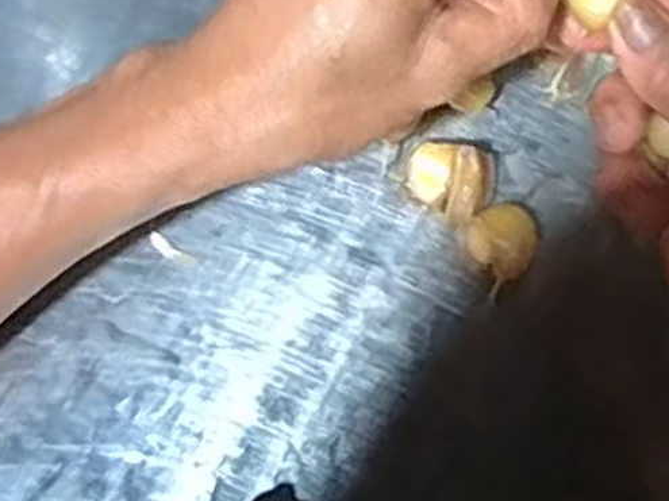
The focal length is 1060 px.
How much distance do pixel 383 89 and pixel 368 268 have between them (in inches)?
4.04

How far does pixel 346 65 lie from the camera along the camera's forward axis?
30.3cm

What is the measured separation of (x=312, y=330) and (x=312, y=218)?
45mm

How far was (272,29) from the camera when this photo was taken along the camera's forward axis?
30.9cm

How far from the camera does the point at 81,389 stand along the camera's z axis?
1.263ft

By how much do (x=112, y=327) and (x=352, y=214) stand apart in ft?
0.329

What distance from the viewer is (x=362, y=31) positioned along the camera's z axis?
0.299m

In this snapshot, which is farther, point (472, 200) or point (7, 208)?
point (472, 200)

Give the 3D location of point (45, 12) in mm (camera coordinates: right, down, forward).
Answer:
(-123, -101, 448)

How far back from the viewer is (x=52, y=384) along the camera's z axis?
385 millimetres

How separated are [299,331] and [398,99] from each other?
0.112m

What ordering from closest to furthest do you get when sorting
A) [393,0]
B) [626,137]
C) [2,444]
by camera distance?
[393,0]
[626,137]
[2,444]

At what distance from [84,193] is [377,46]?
100 mm

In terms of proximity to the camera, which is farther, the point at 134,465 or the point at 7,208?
the point at 134,465

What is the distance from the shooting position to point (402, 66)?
1.018 ft

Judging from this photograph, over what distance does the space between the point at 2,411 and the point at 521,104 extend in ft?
0.768

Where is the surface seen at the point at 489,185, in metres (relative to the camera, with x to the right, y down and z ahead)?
(0.059, -0.025, 0.405)

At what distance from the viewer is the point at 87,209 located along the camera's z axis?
0.328 m

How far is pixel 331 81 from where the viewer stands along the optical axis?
0.306 metres

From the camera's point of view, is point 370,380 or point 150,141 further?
point 370,380

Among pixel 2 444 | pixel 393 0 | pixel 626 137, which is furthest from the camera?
pixel 2 444

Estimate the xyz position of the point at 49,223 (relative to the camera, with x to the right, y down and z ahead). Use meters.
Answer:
(-0.089, -0.008, 0.328)

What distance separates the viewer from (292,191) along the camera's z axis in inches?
16.30
